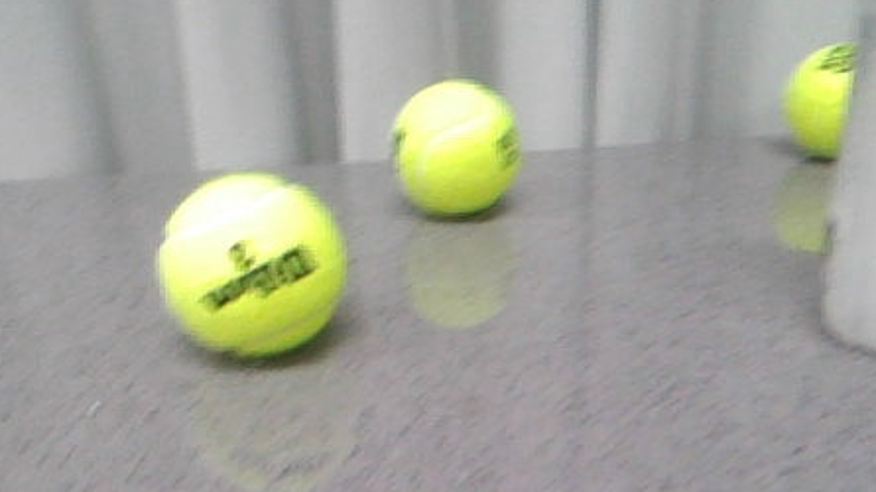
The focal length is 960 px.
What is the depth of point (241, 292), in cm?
35.3
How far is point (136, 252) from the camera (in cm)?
51.7
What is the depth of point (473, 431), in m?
0.330
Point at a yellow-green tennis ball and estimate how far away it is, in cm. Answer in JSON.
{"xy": [250, 256], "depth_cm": 35.3}
